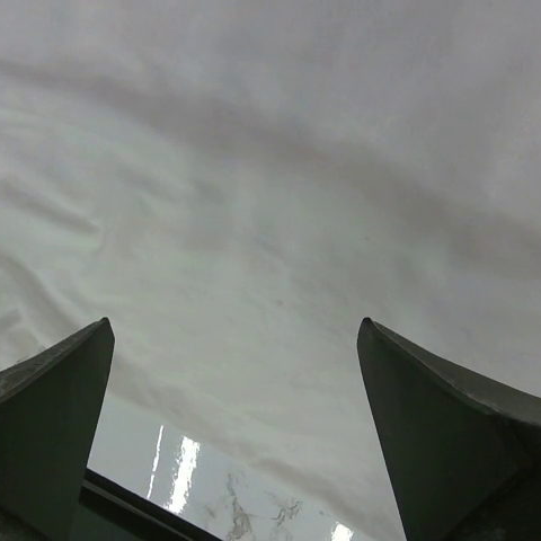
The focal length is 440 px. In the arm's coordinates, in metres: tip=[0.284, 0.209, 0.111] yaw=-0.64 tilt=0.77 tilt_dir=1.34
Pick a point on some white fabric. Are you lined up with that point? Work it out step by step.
White fabric: at (234, 179)
Where the gripper would land if it went straight down: (300, 280)
Gap right in the image ~ -0.037 m
Gap up in the image ~ 0.053 m
Image right, in the arm's axes = (cos(yaw), sin(yaw)) = (cos(-0.64), sin(-0.64)) = (0.802, -0.597)
Image up, in the arm's axes = (-sin(yaw), cos(yaw)) = (0.597, 0.802)
Move = gap right * image right + gap up * image up = -0.037 * (0.802, -0.597) + 0.053 * (0.597, 0.802) = (0.002, 0.065) m
Goal = tip + move = (0.284, 0.209) + (0.002, 0.065) = (0.286, 0.274) m
Length of the move = sqrt(0.002**2 + 0.065**2) = 0.065 m
Lined up (within 0.02 m)? 0.065 >= 0.02, so no
